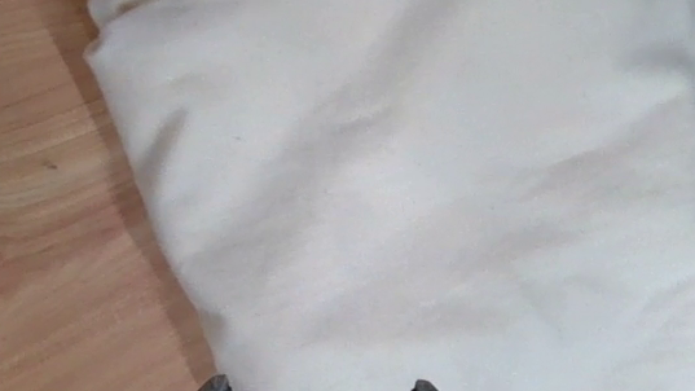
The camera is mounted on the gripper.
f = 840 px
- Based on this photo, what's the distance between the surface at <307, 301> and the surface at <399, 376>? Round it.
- 5cm.
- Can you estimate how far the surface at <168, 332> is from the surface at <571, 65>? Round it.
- 16cm.
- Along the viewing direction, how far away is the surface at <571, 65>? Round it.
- 28cm.
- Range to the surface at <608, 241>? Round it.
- 31cm.
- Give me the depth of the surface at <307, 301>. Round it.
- 26cm.
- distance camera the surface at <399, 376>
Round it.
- 29cm.
